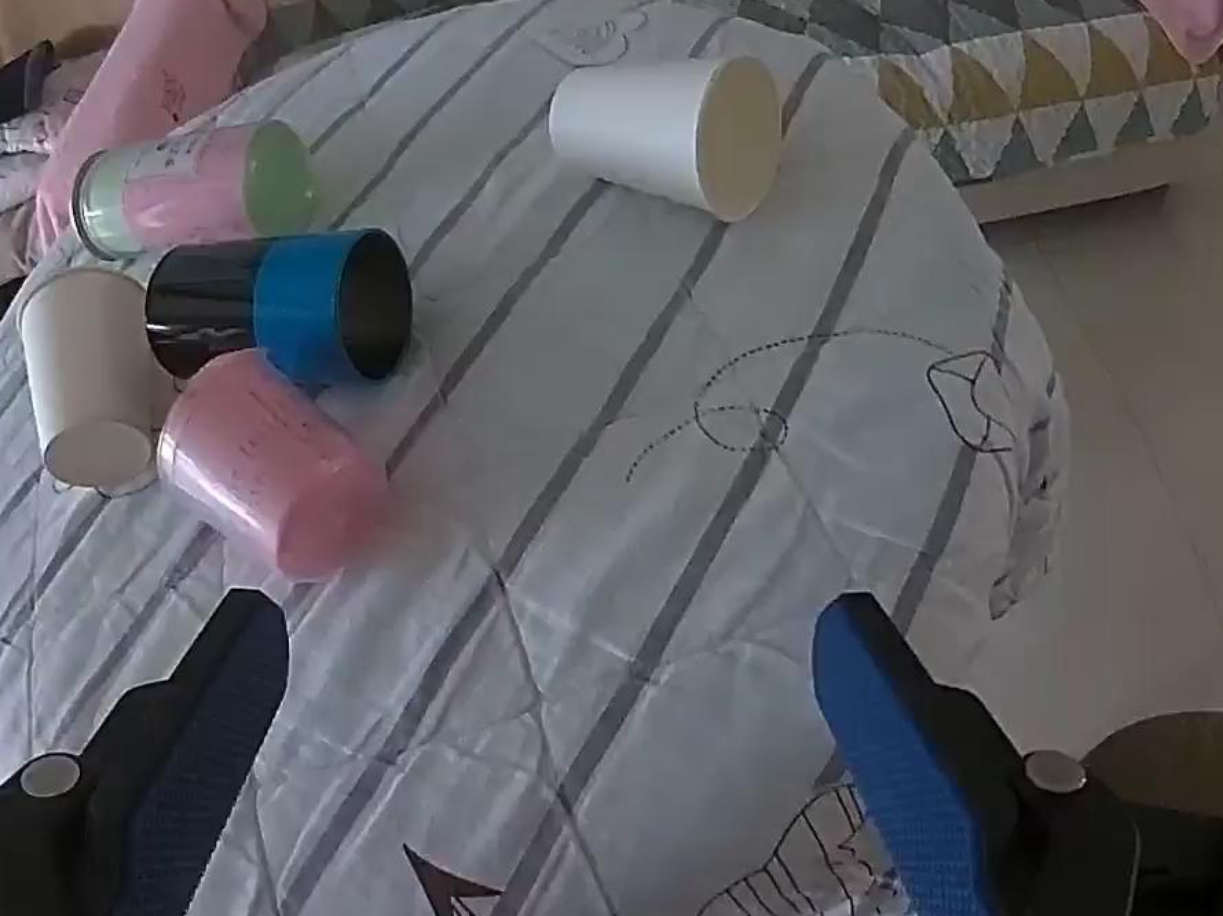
I'm curious how long the white paper cup at (687,129) is.
Probably 10.2 cm.

Order the striped cloth at (549,751) and the white paper cup at (687,129) by distance to the camera: which is closest?
The closer one is the striped cloth.

how long the pink cup at (244,446) is?
I'd say 8.7 cm.

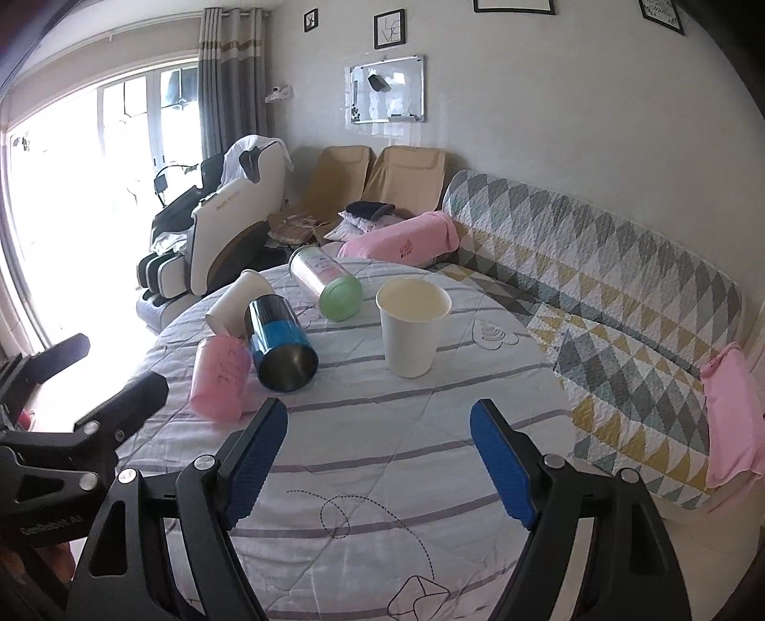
Order the striped cloth and the pink cup at (224,361) by distance to the camera: which is closest?
The closer one is the striped cloth.

